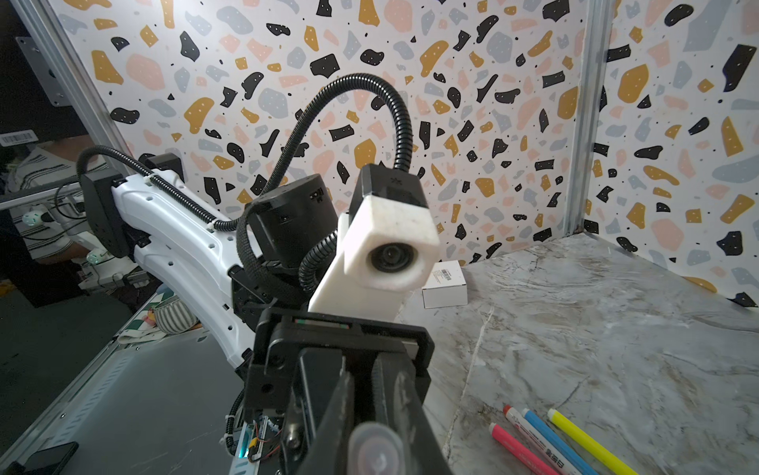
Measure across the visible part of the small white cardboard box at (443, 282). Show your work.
Actual size ~ 9.4 cm
Opposite edges: (441, 262), (446, 306)
Size in the image = sqrt((446 - 441)**2 + (306 - 262)**2) = 44 px
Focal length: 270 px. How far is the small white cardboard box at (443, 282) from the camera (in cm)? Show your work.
Distance from the camera = focal length * actual size / size in the image = 270 * 9.4 / 44 = 57.7 cm
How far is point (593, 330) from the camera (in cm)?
45.4
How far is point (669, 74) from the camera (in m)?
0.482
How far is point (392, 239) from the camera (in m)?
0.097
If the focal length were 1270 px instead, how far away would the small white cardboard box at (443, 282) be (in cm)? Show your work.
Distance from the camera = focal length * actual size / size in the image = 1270 * 9.4 / 44 = 271.3 cm
